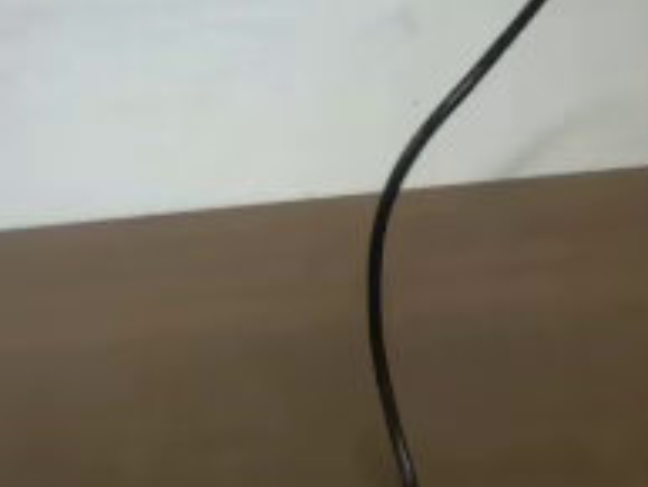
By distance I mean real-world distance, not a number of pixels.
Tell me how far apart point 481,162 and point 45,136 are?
0.26 metres

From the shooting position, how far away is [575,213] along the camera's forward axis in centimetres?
56.1

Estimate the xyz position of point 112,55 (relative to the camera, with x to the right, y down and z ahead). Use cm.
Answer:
(-11.5, -10.5, 64.3)

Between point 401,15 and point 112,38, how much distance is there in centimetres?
16.3

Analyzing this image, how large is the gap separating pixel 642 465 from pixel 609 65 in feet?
0.94

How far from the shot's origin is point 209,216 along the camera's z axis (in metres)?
0.66

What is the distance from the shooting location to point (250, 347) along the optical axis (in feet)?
1.66

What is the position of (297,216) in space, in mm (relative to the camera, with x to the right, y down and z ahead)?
(-13, -15, 636)

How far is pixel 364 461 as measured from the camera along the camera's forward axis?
1.336ft

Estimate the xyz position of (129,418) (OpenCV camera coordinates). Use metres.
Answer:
(-0.079, 0.074, 0.473)

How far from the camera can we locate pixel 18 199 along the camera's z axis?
69.8 centimetres

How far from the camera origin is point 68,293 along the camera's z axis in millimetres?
602

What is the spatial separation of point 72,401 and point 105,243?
0.17m

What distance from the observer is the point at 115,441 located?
1.506ft

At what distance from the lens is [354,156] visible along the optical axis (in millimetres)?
643

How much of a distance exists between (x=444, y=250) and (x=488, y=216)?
4.3cm

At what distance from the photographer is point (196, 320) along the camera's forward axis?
542 mm

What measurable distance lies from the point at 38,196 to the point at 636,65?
0.36 metres
